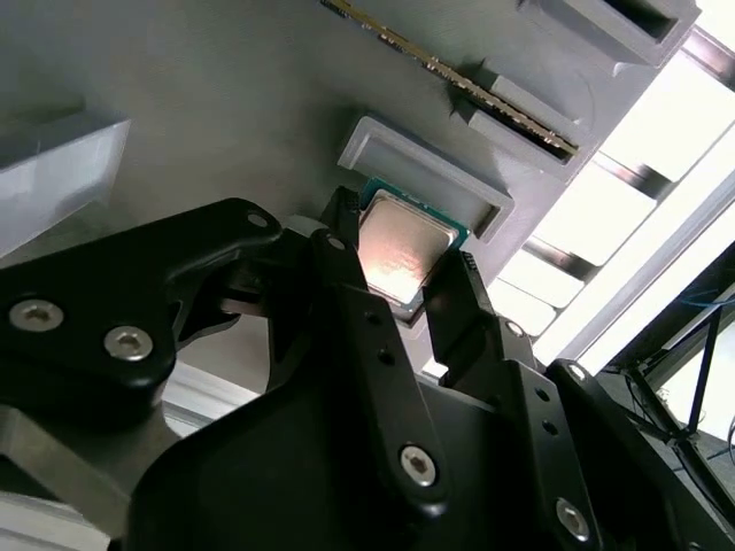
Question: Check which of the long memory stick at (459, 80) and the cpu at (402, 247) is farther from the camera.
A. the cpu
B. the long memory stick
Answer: A. the cpu

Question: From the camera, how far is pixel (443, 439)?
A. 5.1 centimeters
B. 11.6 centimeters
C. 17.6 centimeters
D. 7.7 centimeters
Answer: D. 7.7 centimeters

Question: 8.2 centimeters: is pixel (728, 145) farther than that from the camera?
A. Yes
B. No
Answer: A. Yes

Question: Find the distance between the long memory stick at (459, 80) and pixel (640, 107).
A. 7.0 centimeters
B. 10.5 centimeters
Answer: A. 7.0 centimeters

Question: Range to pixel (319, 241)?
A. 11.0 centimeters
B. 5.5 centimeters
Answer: A. 11.0 centimeters

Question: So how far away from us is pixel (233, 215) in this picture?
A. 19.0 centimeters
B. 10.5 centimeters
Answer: B. 10.5 centimeters

